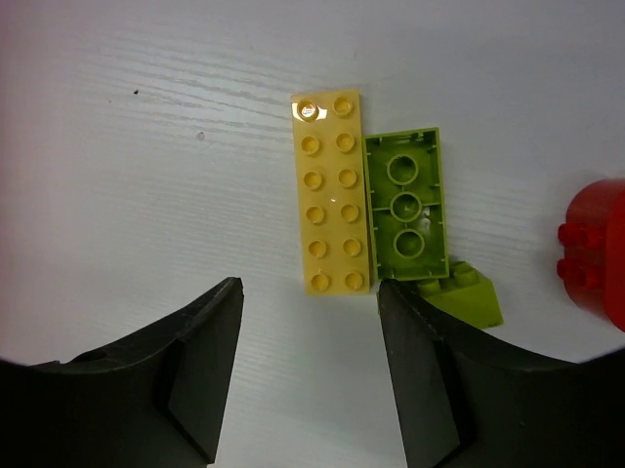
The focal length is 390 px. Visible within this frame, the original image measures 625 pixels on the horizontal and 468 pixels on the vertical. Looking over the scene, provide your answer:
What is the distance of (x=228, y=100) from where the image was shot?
0.19 m

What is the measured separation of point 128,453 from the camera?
0.07m

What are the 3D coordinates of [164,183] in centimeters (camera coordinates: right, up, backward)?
(-7.5, 2.5, -19.9)

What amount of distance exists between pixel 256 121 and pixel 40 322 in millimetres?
170

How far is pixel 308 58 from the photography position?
7.15 inches

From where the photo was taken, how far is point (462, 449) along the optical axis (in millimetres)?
68

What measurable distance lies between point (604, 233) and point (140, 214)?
21.1 centimetres

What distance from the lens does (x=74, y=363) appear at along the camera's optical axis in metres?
0.07

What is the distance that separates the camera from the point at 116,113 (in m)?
0.20

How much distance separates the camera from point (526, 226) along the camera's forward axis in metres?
0.18

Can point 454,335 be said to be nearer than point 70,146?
Yes

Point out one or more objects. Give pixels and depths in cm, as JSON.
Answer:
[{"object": "upturned green lego", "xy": [405, 209], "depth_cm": 16.7}, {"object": "red lego", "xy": [596, 253], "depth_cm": 15.1}, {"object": "yellow lego", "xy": [331, 195], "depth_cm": 17.6}]

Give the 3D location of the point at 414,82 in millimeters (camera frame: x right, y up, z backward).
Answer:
(48, 69, -176)

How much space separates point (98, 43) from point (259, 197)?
116 millimetres

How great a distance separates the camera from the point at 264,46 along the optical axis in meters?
0.18

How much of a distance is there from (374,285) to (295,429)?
0.09m

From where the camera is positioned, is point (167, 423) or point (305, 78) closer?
point (167, 423)

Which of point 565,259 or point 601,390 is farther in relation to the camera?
point 565,259
